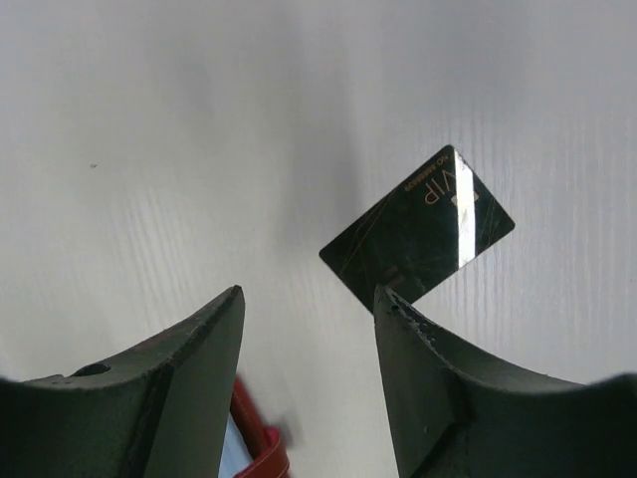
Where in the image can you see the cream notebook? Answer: I can't answer that: there isn't a cream notebook in the photo.
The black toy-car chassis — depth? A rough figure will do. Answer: The camera can't see the black toy-car chassis from here.
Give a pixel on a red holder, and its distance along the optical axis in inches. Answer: (257, 438), 9 inches
